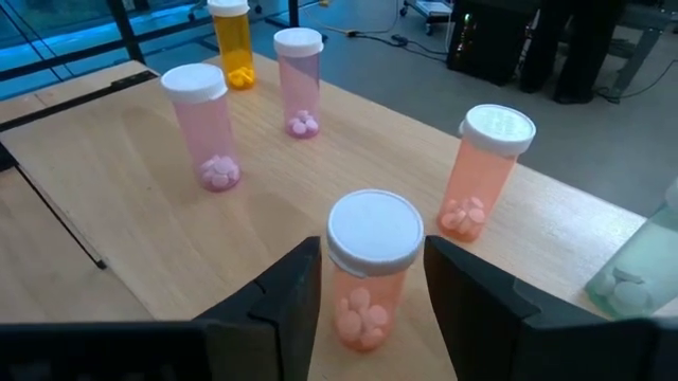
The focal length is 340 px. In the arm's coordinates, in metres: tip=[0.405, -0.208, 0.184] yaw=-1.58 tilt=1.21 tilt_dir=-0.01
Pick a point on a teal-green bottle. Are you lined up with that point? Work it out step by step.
Teal-green bottle: pixel (636, 277)
Going straight down, the gripper lands at: (378, 248)
Gap right in the picture ≈ 0.102 m
Gap up in the picture ≈ 0.006 m (measured parallel to the ground, though from here the point appears below the landing spot)
Picture right, in the arm's axes = (cos(yaw), sin(yaw)) = (cos(-1.58), sin(-1.58)) = (-0.009, -1.000)
Picture up, in the arm's axes = (-sin(yaw), cos(yaw)) = (1.000, -0.009)
Move = gap right × picture right + gap up × picture up = 0.102 × (-0.009, -1.000) + 0.006 × (1.000, -0.009) = (0.005, -0.102) m
Target = tip + move = (0.405, -0.208) + (0.005, -0.102) = (0.410, -0.310) m
Length of the move = √(0.005² + (-0.102)²) = 0.102 m
Lined up (within 0.02 m)? 0.102 ≥ 0.02, so no
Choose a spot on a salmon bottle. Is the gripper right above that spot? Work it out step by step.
Salmon bottle: pixel (370, 269)
Going straight down, the gripper lands at: (378, 248)
Gap right in the picture ≈ -0.004 m
Gap up in the picture ≈ -0.018 m
Picture right, in the arm's axes = (cos(yaw), sin(yaw)) = (cos(-1.58), sin(-1.58)) = (-0.009, -1.000)
Picture up, in the arm's axes = (-sin(yaw), cos(yaw)) = (1.000, -0.009)
Move = gap right × picture right + gap up × picture up = -0.004 × (-0.009, -1.000) + (-0.018) × (1.000, -0.009) = (-0.018, 0.004) m
Target = tip + move = (0.405, -0.208) + (-0.018, 0.004) = (0.387, -0.204) m
Length of the move = √((-0.018)² + 0.004²) = 0.018 m
Lined up (within 0.02 m)? 0.018 < 0.02, so yes
